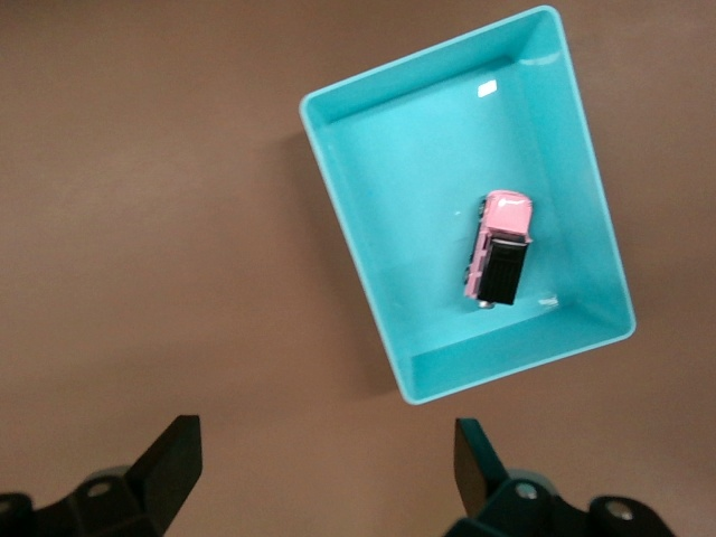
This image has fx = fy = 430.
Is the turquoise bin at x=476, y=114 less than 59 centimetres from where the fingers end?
Yes.

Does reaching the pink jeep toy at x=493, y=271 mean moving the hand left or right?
Right.

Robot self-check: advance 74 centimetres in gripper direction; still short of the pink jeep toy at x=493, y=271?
No.

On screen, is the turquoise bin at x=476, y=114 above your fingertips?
Yes.

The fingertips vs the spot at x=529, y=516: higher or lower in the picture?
Higher.

